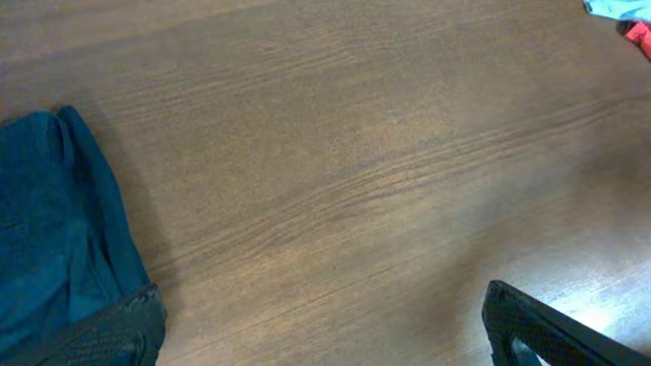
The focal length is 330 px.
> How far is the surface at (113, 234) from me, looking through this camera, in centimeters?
28.9 centimeters
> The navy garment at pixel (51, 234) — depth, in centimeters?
27.1 centimeters
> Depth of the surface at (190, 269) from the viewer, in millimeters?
312 millimeters
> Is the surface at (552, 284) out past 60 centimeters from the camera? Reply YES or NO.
NO
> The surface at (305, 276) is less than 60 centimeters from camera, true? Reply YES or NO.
YES
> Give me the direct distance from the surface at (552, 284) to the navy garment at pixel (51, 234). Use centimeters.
48.9 centimeters
